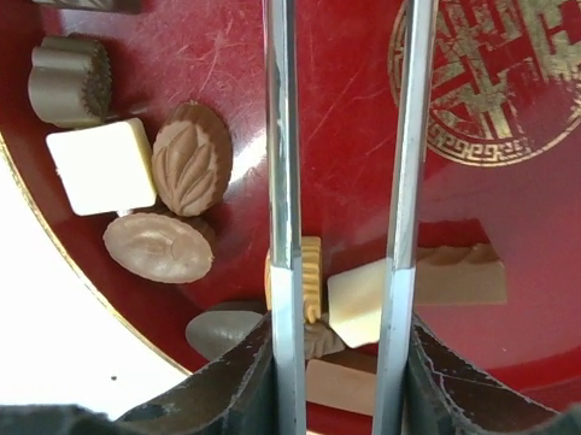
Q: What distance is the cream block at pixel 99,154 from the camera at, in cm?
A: 15.8
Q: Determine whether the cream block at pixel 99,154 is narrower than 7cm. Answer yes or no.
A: Yes.
